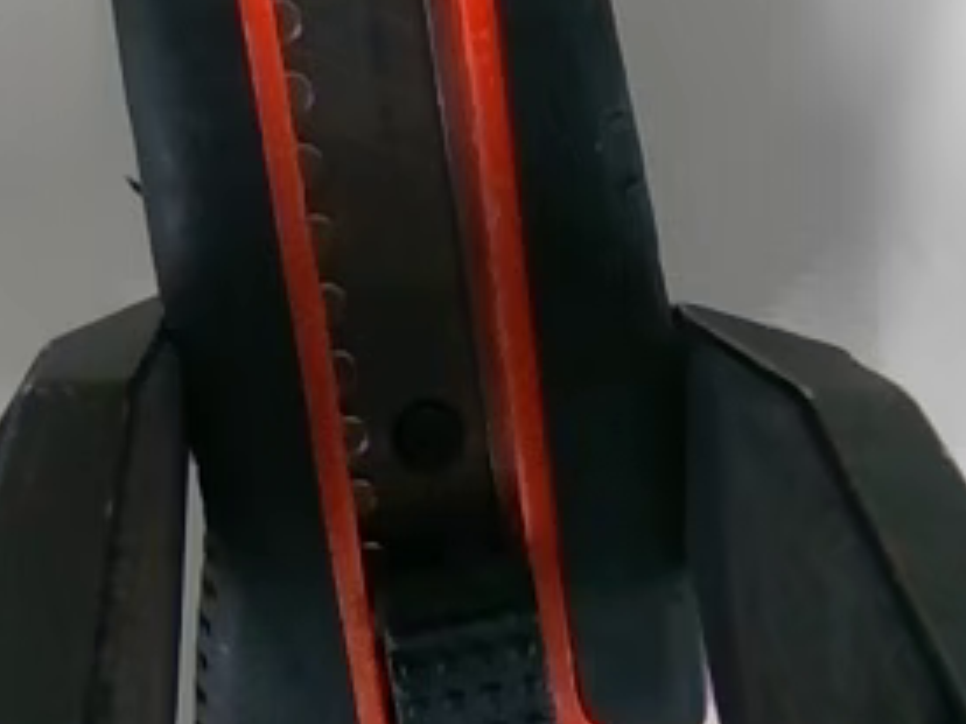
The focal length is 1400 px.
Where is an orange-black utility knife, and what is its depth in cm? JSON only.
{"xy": [393, 169], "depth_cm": 9.0}
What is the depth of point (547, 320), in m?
0.091
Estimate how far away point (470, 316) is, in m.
0.091
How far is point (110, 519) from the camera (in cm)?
7.0
